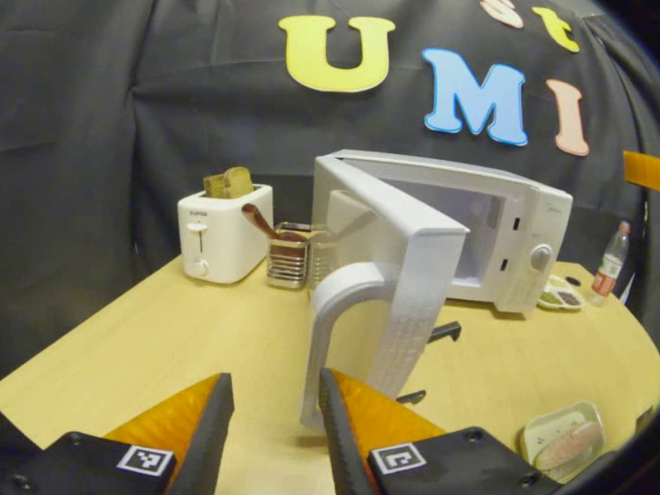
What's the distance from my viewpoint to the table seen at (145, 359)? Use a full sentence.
Relative to the camera, the table seen at (145, 359) sits at a depth of 32.2 cm.
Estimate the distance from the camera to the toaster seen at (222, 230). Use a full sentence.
The range from the camera to the toaster seen at (222, 230) is 49.5 cm.
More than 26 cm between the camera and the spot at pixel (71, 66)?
yes
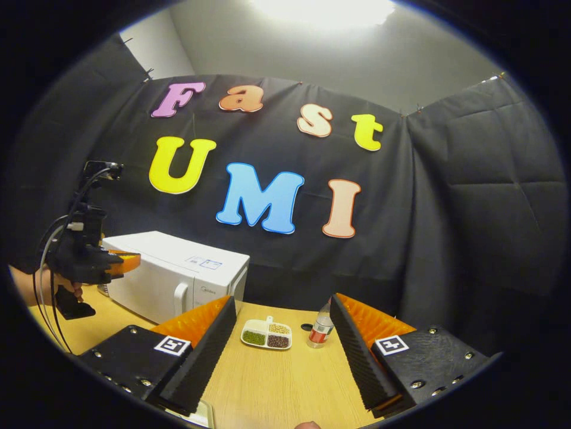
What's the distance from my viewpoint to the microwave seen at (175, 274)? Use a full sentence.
Relative to the camera, the microwave seen at (175, 274) sits at a depth of 36.0 cm.
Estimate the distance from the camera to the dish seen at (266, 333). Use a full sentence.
The range from the camera to the dish seen at (266, 333) is 47.1 cm.
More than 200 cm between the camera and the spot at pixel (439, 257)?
no
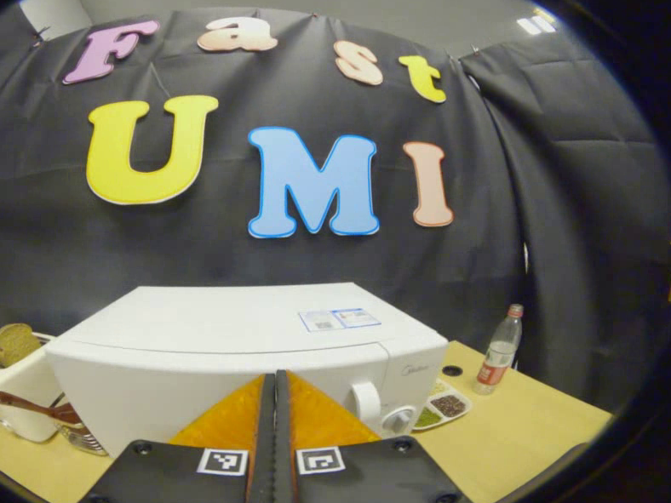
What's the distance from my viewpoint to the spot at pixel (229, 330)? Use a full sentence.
Relative to the camera, the spot at pixel (229, 330) sits at a depth of 26.4 cm.
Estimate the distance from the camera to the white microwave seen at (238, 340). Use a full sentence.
The range from the camera to the white microwave seen at (238, 340) is 24.0 cm.
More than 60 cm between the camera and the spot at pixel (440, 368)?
no
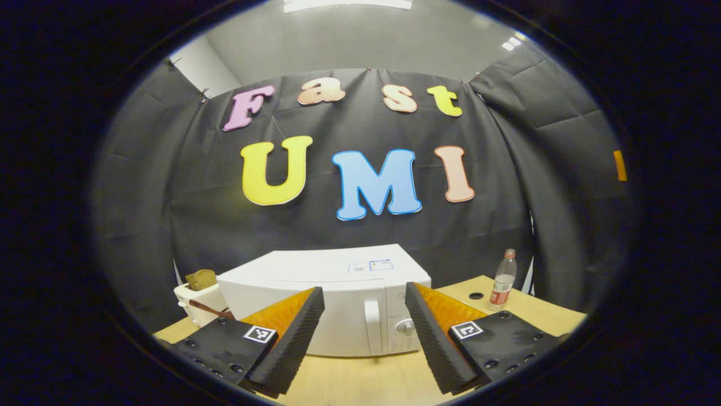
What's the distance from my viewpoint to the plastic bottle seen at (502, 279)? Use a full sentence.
Relative to the camera, the plastic bottle seen at (502, 279) sits at a depth of 34.6 cm.
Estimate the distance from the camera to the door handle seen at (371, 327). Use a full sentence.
The range from the camera to the door handle seen at (371, 327) is 23.6 cm.
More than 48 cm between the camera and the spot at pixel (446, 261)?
yes
